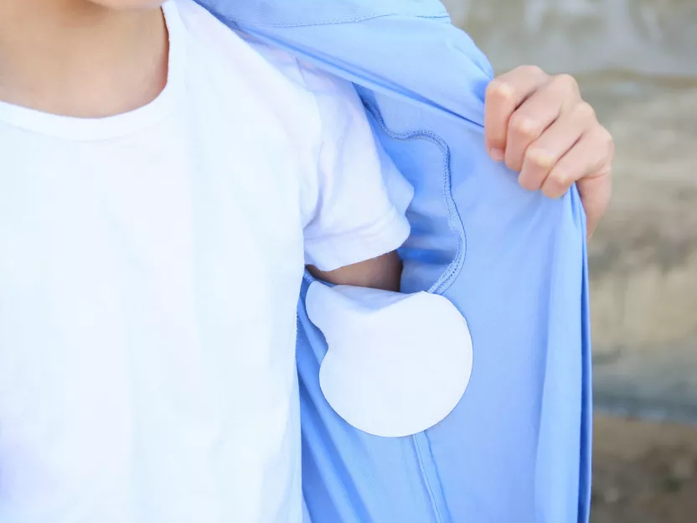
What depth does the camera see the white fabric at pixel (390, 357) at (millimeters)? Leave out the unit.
984
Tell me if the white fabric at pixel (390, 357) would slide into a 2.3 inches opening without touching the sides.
no
